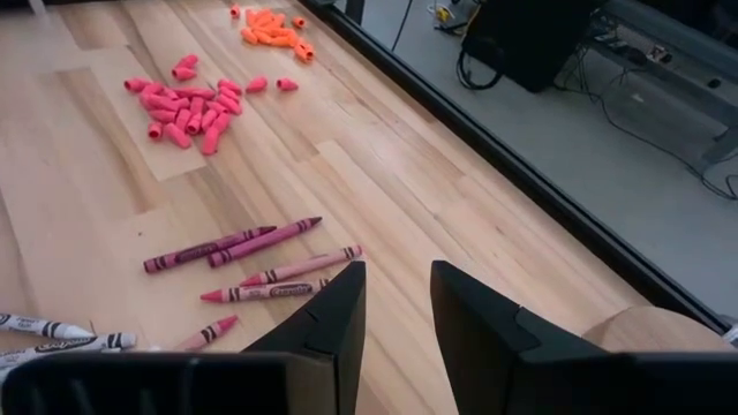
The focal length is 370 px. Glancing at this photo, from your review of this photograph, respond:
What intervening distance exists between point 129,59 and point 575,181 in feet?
6.079

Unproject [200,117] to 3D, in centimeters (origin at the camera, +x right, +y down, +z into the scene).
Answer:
(-15.3, -8.5, 34.0)

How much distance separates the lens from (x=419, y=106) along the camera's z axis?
441 millimetres

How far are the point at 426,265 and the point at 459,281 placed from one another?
0.692 ft

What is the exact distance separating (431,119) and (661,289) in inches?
10.71

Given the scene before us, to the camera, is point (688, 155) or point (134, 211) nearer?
point (134, 211)

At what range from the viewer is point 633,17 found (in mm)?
2097

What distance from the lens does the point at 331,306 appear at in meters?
0.074

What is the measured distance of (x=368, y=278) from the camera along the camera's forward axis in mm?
279

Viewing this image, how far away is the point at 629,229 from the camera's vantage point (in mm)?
1618

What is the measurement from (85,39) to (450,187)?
41.3 centimetres

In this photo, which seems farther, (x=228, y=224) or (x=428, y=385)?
(x=228, y=224)

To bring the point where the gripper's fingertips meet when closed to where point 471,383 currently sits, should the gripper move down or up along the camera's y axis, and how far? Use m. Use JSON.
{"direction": "down", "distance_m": 0.017}

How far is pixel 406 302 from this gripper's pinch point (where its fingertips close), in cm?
17.1

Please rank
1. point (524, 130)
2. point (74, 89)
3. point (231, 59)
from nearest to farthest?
point (74, 89), point (231, 59), point (524, 130)

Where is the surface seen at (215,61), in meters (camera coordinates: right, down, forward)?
(-0.171, -0.166, 0.415)

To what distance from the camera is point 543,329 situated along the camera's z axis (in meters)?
0.066

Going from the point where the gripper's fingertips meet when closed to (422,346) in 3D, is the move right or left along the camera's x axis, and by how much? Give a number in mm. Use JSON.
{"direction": "right", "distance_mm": 27}

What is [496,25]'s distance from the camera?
2.138 meters

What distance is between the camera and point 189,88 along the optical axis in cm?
36.0

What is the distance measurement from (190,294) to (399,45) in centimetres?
235.8

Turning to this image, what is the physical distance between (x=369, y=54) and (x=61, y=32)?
0.338 metres

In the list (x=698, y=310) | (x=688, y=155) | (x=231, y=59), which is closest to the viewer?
(x=698, y=310)

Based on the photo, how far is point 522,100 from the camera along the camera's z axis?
7.087 feet

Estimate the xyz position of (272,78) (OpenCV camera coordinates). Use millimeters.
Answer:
(-106, -146, 416)

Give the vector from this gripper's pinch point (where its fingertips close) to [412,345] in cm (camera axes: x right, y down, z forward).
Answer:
(1.9, 7.3, 14.3)
